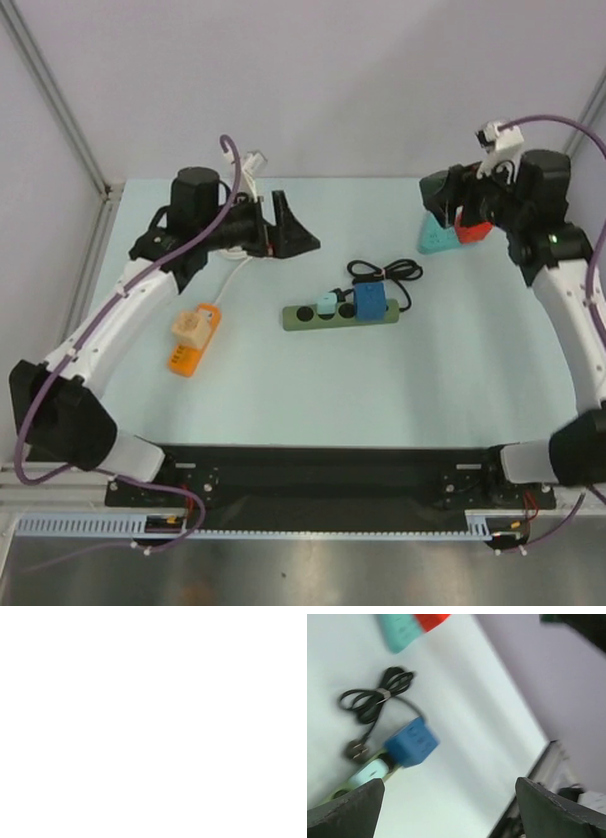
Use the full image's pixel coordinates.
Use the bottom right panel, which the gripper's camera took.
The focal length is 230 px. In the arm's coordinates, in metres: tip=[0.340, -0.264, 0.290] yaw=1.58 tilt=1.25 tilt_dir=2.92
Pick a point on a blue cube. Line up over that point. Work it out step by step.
Blue cube: at (411, 743)
Where the gripper would land: (353, 809)
Gap right in the image ≈ 0.059 m
Gap up in the image ≈ 0.099 m
Image right, in the arm's axes = (cos(yaw), sin(yaw)) = (cos(1.58), sin(1.58)) = (-0.009, 1.000)
Image up, in the arm's axes = (-sin(yaw), cos(yaw)) = (-1.000, -0.009)
Move = gap right × image right + gap up × image up = 0.059 × (-0.009, 1.000) + 0.099 × (-1.000, -0.009) = (-0.100, 0.058) m
Goal = tip + move = (0.340, -0.264) + (-0.100, 0.058) = (0.240, -0.206) m
Distance to move = √((-0.100)² + 0.058²) = 0.116 m
Lined up to begin with (within 0.02 m)? 0.116 ≥ 0.02, so no
